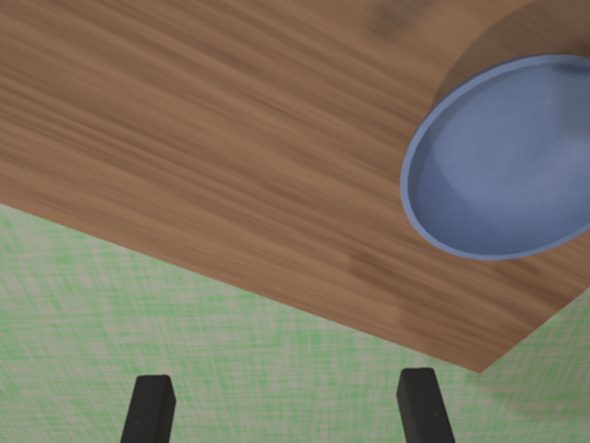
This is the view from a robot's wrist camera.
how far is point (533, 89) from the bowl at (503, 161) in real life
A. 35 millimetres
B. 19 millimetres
A. 35 millimetres
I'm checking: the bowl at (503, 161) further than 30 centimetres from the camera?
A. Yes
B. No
B. No
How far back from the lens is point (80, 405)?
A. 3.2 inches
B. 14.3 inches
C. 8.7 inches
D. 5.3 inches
B. 14.3 inches
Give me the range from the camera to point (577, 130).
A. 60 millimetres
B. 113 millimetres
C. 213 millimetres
C. 213 millimetres
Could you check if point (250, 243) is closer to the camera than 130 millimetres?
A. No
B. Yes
A. No
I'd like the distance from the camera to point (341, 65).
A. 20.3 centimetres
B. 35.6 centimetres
A. 20.3 centimetres
